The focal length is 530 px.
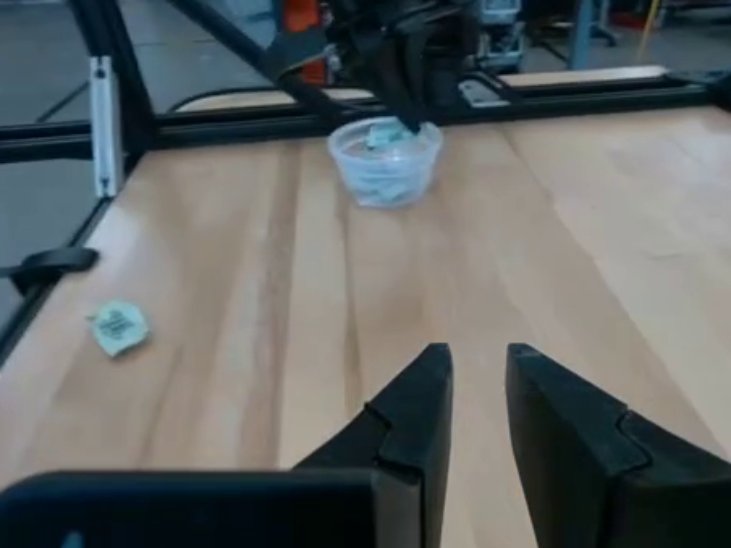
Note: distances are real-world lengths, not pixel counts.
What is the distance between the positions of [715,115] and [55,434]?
74.0 cm

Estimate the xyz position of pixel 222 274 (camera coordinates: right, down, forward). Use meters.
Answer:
(-0.111, 0.000, 0.428)

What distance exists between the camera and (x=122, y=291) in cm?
42.0

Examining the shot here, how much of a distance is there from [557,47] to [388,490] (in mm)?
3561

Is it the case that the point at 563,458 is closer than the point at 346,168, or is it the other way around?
the point at 563,458

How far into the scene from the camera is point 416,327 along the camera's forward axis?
355mm

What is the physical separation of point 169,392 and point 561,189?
380mm

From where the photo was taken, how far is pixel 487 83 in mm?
668

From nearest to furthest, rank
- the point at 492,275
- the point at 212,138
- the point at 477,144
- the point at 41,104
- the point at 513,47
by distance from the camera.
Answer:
the point at 492,275
the point at 477,144
the point at 212,138
the point at 513,47
the point at 41,104

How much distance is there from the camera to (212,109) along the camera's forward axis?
71.4cm

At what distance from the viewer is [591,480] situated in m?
0.06

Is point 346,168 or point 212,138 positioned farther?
point 212,138

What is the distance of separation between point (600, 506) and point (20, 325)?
0.44m

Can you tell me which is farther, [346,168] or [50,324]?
[346,168]

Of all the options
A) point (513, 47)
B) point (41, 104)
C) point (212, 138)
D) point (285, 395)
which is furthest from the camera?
point (41, 104)

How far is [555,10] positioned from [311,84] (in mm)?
2403

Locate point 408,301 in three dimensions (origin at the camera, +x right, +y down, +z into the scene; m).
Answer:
(0.032, 0.020, 0.378)

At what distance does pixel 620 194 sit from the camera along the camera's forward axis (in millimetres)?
473

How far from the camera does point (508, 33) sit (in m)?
2.06

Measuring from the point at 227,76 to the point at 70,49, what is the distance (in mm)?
1533

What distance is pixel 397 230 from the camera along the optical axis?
0.46 metres

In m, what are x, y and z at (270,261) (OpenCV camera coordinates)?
(-0.075, -0.011, 0.437)

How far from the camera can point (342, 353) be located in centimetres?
34.3
